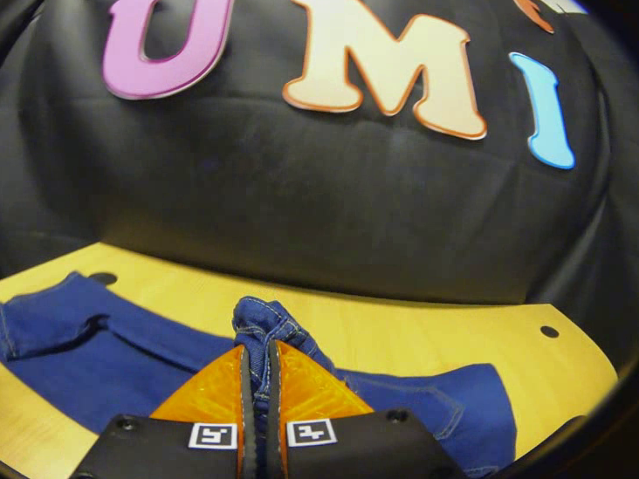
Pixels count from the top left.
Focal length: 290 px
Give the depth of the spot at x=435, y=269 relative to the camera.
Estimated at 0.573 metres.
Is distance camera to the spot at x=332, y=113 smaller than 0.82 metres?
yes
